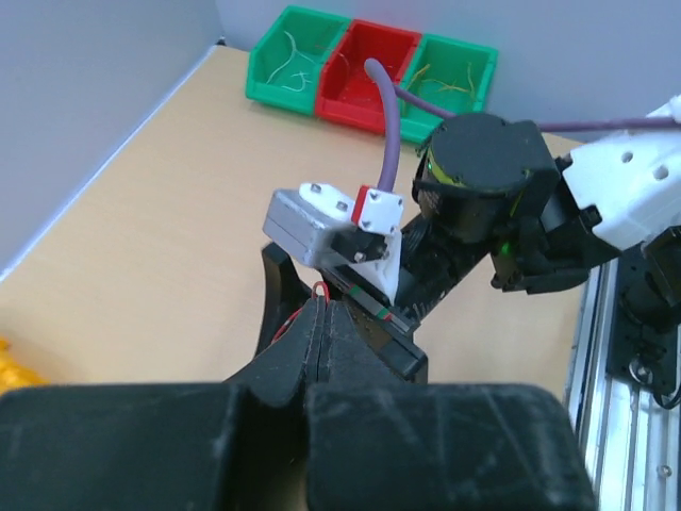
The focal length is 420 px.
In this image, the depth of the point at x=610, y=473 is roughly 43 cm.
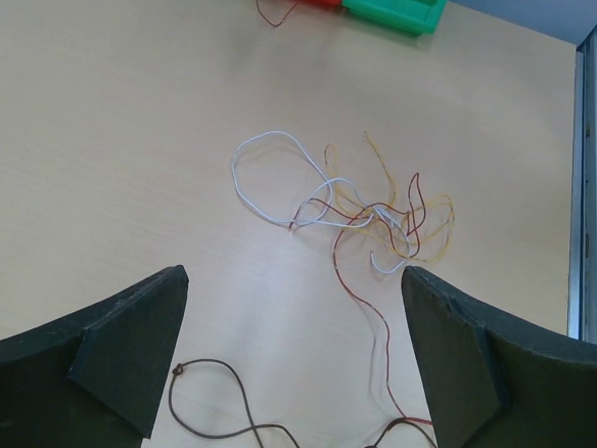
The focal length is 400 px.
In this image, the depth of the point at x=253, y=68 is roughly 46 cm.
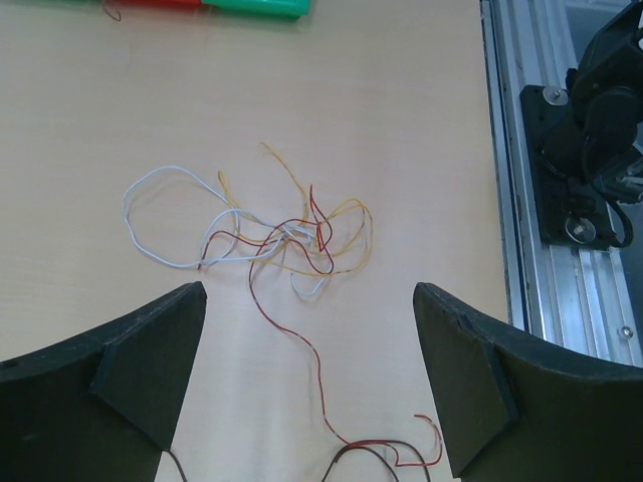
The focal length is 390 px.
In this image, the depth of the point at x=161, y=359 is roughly 11 cm.
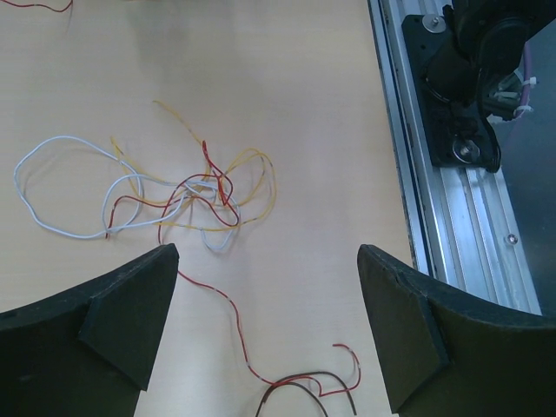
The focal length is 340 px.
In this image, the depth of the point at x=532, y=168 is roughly 37 cm.
